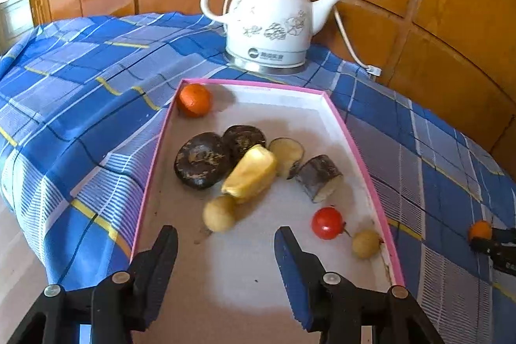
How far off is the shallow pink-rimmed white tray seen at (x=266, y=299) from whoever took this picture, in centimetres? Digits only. 14.7
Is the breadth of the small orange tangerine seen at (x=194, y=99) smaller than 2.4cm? No
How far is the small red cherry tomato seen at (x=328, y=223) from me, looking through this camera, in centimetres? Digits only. 16.7
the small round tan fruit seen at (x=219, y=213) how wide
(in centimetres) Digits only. 2.3
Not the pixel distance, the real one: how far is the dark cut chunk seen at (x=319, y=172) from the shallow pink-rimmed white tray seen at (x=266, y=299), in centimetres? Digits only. 10.7
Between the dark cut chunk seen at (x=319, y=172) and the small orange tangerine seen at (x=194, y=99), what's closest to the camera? dark cut chunk
